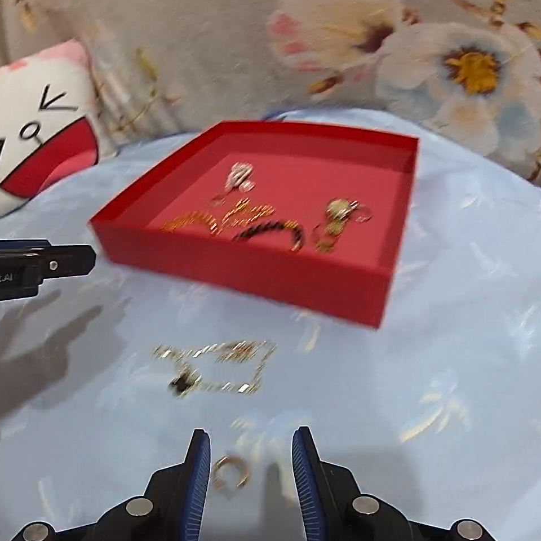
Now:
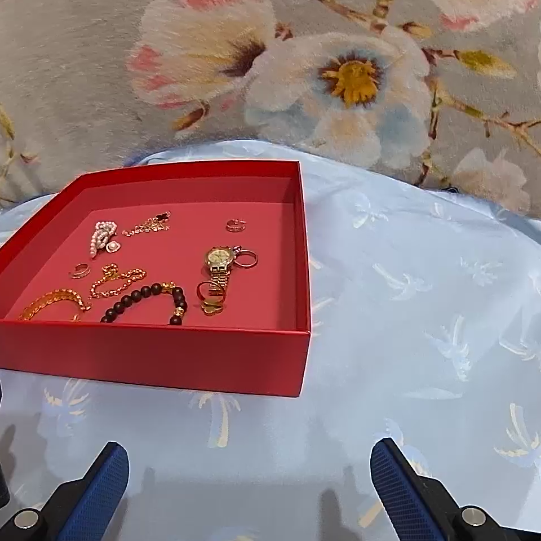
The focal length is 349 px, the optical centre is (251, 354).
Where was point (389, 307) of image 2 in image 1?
[475, 280]
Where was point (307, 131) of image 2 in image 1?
[432, 112]
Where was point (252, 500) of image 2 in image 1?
[320, 395]
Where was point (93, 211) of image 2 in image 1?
[231, 153]
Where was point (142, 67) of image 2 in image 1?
[281, 33]
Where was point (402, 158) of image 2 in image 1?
[519, 152]
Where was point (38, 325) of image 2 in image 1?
[180, 234]
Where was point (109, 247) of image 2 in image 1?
[243, 185]
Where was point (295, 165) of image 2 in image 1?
[415, 141]
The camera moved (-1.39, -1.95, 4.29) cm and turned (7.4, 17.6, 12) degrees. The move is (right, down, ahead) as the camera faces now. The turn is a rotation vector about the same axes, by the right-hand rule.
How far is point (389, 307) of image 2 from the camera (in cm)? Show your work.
Match in image 1: (475, 280)
Lens distortion: too large to triangulate
Estimated depth ≈ 23.8 cm
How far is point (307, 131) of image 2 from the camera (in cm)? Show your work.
Match in image 1: (432, 112)
Lens distortion: too large to triangulate
Estimated depth ≈ 34.8 cm
